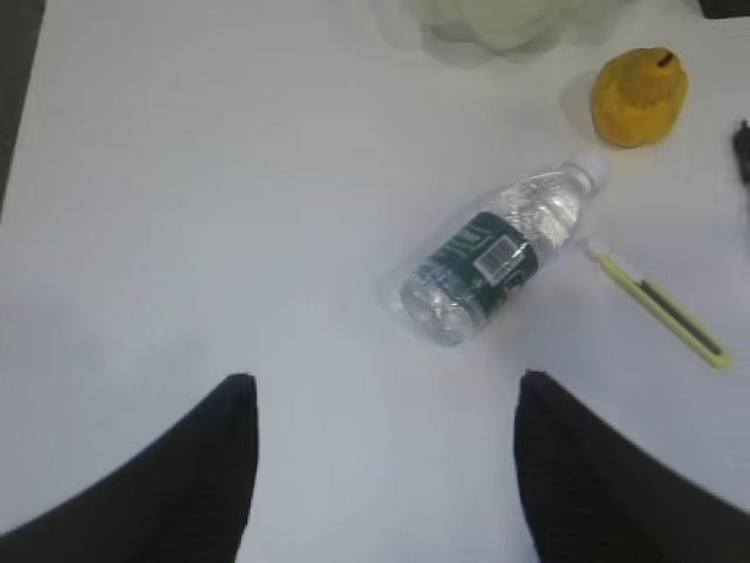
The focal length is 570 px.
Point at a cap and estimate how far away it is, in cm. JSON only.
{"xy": [590, 167], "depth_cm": 42.4}
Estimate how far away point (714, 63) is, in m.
0.502
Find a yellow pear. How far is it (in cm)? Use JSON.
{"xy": [641, 85], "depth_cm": 41.8}
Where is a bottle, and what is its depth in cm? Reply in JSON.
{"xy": [459, 286], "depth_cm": 37.6}
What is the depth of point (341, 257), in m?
0.451
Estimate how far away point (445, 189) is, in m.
0.470
